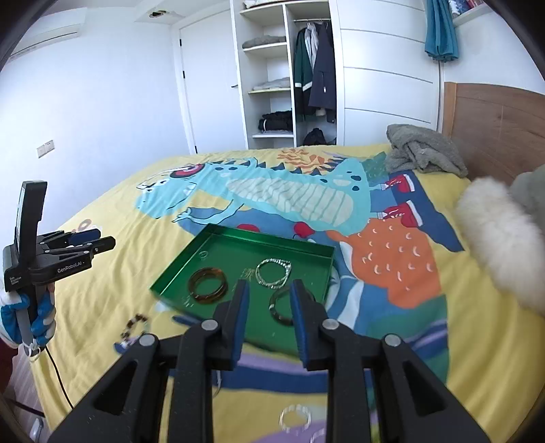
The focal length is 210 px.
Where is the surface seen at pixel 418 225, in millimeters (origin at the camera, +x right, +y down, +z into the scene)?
(321, -8, 367)

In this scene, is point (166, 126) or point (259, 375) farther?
point (166, 126)

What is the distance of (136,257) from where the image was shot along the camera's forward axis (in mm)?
457

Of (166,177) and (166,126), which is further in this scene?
(166,126)

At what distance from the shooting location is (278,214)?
1.758 feet

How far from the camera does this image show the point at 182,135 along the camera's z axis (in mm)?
2308

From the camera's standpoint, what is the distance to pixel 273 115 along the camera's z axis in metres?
1.539

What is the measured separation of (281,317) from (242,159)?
831 millimetres

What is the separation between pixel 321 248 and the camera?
406 mm

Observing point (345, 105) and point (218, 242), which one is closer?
point (218, 242)

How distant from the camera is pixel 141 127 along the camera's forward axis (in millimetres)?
1704

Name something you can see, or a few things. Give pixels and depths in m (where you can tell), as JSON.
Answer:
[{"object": "amber bangle", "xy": [207, 284]}, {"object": "small ring", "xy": [204, 254]}, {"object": "silver chain bracelet", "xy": [272, 269]}, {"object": "dark bangle", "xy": [278, 308]}, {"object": "green tray", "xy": [177, 269], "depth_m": 0.406}, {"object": "beaded bracelet", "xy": [133, 327]}]

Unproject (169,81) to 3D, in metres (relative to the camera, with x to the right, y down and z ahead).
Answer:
(-1.193, -1.759, 1.815)

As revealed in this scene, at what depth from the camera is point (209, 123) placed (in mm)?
2178

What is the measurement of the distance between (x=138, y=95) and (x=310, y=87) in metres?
1.721

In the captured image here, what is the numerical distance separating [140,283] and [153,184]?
0.646 metres

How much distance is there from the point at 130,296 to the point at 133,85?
2208mm

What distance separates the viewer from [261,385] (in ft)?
0.751
